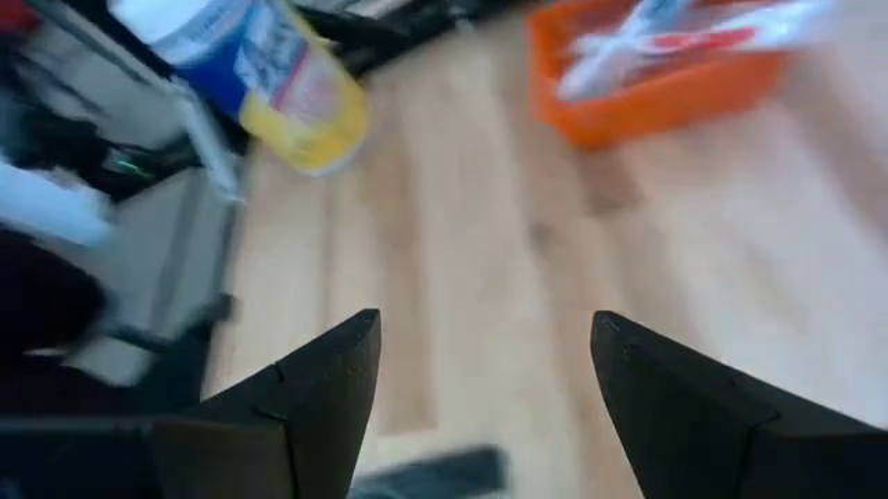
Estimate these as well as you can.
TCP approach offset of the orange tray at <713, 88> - 0.196 metres.
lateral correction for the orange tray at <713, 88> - Right.
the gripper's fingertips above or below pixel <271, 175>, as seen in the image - Below.
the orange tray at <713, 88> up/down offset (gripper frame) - 0.053 metres up.
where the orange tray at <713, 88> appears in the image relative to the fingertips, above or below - Above.
